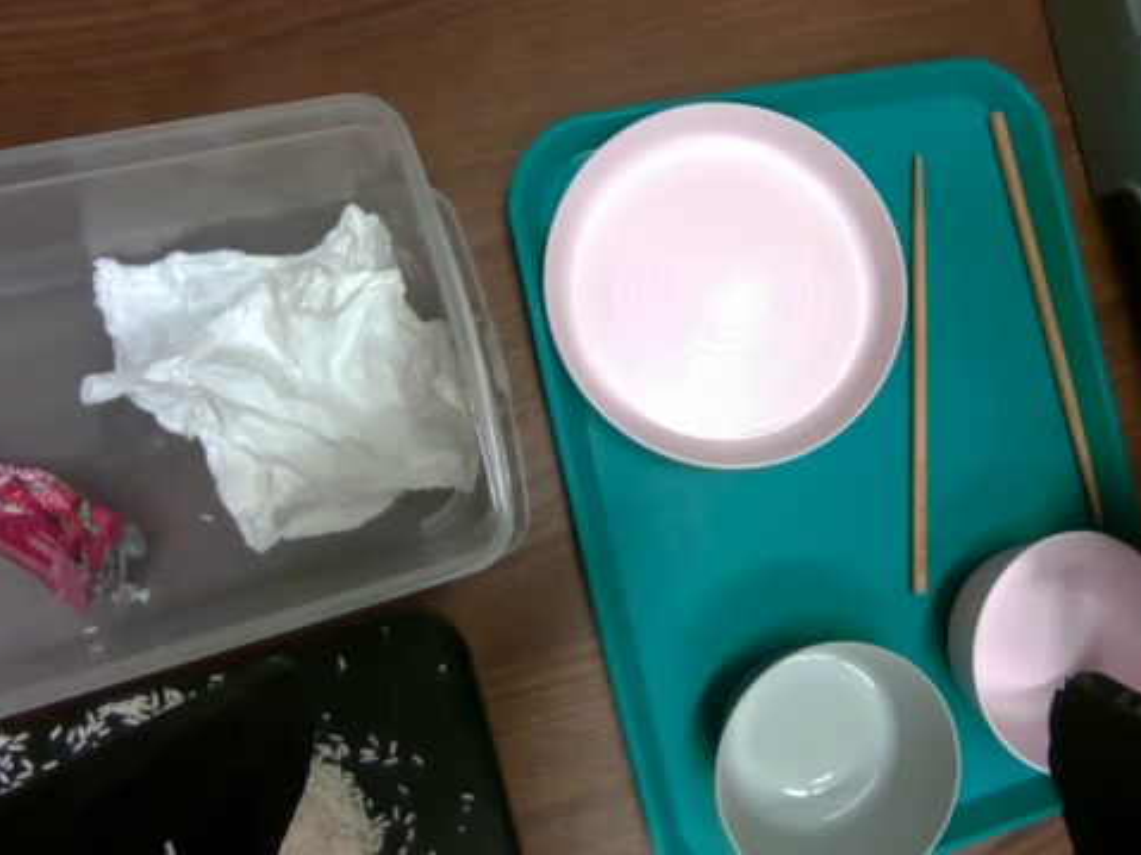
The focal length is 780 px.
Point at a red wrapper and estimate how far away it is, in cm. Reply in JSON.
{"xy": [8, 506], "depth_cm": 32.2}
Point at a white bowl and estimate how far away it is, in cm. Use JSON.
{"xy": [839, 739], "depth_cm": 40.1}
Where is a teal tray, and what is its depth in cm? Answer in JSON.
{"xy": [744, 560], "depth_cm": 40.5}
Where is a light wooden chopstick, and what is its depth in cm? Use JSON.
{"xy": [999, 117], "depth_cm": 44.1}
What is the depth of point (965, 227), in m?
0.438
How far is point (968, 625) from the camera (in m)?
0.398
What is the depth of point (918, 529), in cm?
41.8
